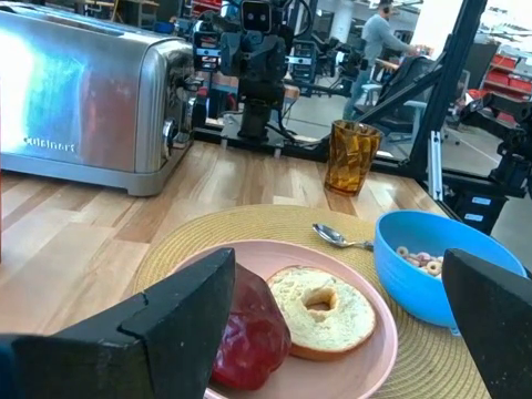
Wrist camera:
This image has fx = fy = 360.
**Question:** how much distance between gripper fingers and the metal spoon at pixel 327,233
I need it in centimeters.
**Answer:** I estimate 36.1 centimeters.

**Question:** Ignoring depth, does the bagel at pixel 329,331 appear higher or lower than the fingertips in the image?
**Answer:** In the image, the bagel at pixel 329,331 appears lower than the fingertips.

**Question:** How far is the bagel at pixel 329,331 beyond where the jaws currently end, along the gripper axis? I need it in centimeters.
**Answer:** Close to 13.9 centimeters.

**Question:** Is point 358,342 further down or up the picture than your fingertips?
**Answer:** Point 358,342 is further down in the picture.

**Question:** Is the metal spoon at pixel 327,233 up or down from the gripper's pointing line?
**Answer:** The gripper should go down.

